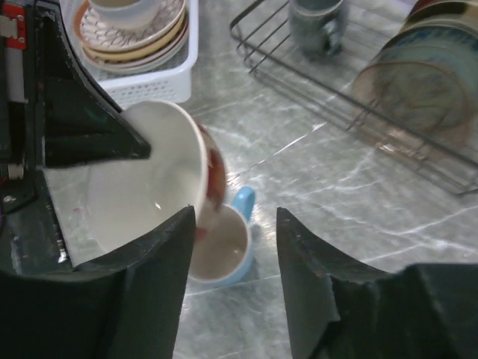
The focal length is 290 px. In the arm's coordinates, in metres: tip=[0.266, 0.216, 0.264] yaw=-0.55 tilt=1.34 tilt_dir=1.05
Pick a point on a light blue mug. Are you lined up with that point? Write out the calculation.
Light blue mug: at (221, 261)
Where the gripper would land, going straight down: (265, 281)
Error right in the image ≈ -0.040 m
Error up in the image ≈ 0.010 m
Image right, in the arm's axes = (cos(yaw), sin(yaw)) = (cos(-0.55), sin(-0.55)) = (0.853, -0.523)
Image up, in the arm's axes = (-sin(yaw), cos(yaw)) = (0.523, 0.853)
Move = error right × image right + error up × image up = -0.040 × (0.853, -0.523) + 0.010 × (0.523, 0.853) = (-0.029, 0.029) m
Target = tip + move = (0.266, 0.216) + (-0.029, 0.029) = (0.237, 0.245) m
Distance to move = √((-0.029)² + 0.029²) = 0.041 m
Lined up (within 0.02 m)? 0.041 ≥ 0.02, so no
